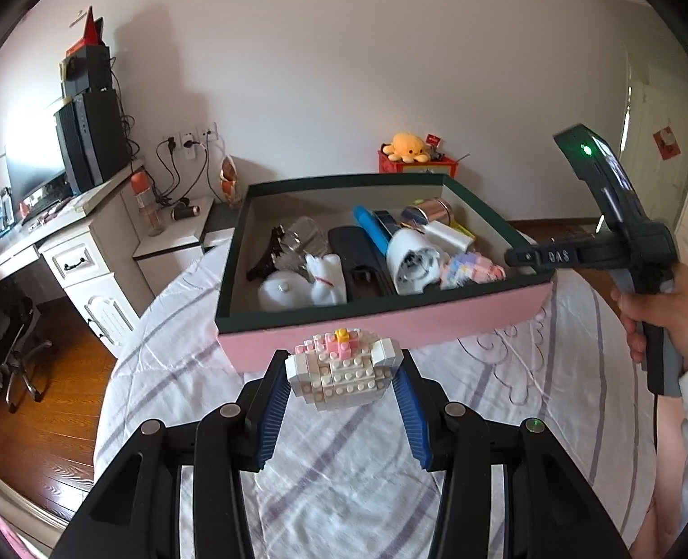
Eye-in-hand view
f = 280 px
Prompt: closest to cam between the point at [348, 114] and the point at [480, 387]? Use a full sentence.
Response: From the camera's viewpoint, the closer of the point at [348, 114] and the point at [480, 387] is the point at [480, 387].

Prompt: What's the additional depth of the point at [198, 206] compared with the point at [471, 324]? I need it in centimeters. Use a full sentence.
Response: The distance from the camera to the point at [198, 206] exceeds that to the point at [471, 324] by 87 cm.

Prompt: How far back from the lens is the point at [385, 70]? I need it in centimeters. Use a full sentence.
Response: The camera depth at the point at [385, 70] is 99 cm.

